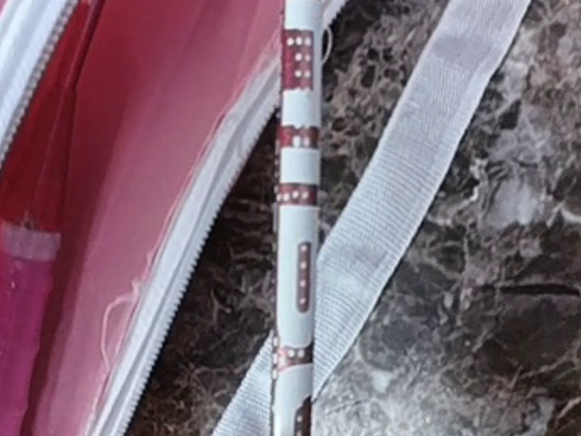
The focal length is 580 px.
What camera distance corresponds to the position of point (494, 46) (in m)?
0.12

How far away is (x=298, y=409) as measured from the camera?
85 millimetres

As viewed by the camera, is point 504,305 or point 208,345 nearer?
point 504,305

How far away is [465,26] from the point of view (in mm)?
123

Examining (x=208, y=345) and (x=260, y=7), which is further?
(x=208, y=345)

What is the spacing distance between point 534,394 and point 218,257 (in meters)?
0.09

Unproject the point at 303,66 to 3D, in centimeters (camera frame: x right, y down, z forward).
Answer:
(0.2, -2.1, 8.0)

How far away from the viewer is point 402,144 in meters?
0.13

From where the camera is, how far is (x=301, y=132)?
0.265ft

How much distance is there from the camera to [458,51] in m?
0.12

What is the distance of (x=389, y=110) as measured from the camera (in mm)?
135

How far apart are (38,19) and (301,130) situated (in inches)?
1.81

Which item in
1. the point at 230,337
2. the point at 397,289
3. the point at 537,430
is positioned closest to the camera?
the point at 537,430

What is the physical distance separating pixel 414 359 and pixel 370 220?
0.112 feet

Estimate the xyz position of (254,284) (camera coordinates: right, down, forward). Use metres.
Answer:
(-0.010, 0.018, 0.156)

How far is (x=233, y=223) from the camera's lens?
0.16m

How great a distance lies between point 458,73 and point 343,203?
0.137 feet

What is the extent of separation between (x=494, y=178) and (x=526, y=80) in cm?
2.3

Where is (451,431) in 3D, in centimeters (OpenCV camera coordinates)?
(3.7, 4.9, 12.4)

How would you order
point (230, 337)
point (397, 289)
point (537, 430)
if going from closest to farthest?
1. point (537, 430)
2. point (397, 289)
3. point (230, 337)

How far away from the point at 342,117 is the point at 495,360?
0.07m

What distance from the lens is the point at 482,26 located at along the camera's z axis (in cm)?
12.1

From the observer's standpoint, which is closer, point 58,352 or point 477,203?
point 477,203
